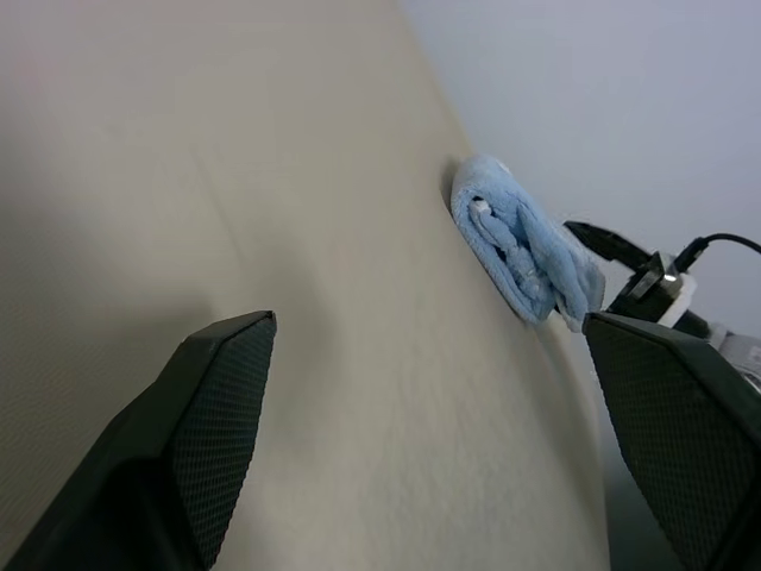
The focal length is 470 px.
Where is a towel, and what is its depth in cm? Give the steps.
Location: (540, 268)
Endpoints: (490, 276), (550, 218)
Apparent size = √((550 − 490)² + (276 − 218)²) = 83 px
Actual size ≈ 6.6 cm
Distance = focal length × actual size ÷ apparent size = 470 × 6.6 ÷ 83 = 37.4 cm
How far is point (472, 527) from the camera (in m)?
0.208
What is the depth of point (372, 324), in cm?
20.3
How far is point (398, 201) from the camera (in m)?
0.288
